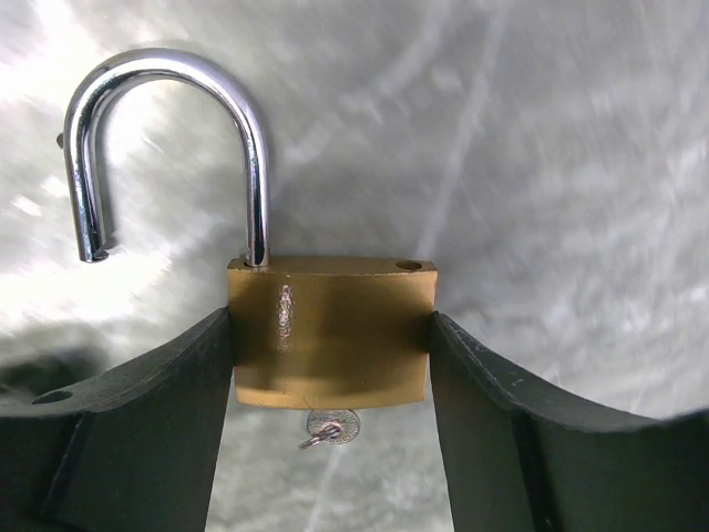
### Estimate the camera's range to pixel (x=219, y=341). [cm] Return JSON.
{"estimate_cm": 12.3}

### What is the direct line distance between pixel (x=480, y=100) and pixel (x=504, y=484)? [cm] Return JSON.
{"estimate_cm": 11.5}

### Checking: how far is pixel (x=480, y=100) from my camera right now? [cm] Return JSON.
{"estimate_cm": 14.1}

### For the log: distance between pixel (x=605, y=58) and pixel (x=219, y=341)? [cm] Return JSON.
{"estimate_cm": 15.4}

